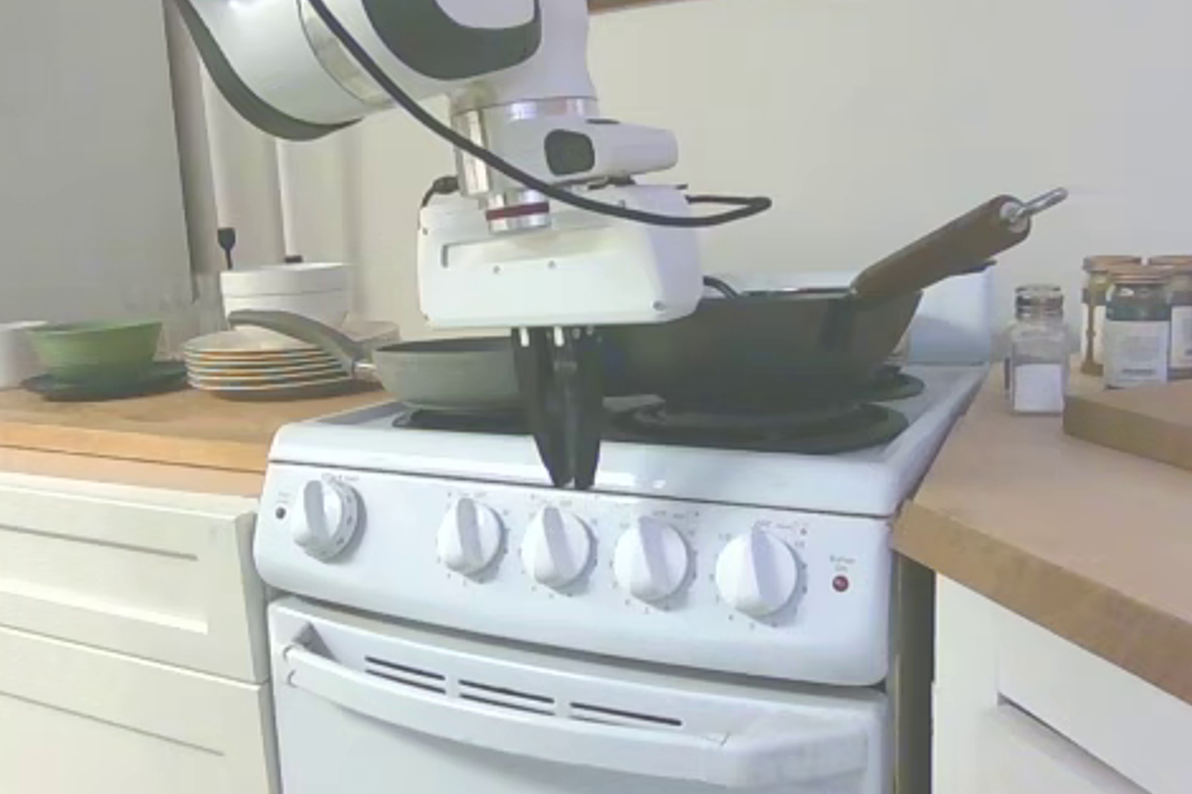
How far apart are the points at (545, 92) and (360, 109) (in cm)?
9.9
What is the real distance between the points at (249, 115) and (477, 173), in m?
0.128
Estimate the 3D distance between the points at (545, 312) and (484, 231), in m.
0.066
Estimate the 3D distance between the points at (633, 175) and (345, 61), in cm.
15.6
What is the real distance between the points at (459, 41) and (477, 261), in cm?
16.2
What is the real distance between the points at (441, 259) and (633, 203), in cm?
16.4
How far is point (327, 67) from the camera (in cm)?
49.6
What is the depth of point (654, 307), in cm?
52.6
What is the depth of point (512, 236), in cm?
58.9
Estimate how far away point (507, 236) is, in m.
0.592
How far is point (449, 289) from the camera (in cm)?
63.1
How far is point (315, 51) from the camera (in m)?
0.494
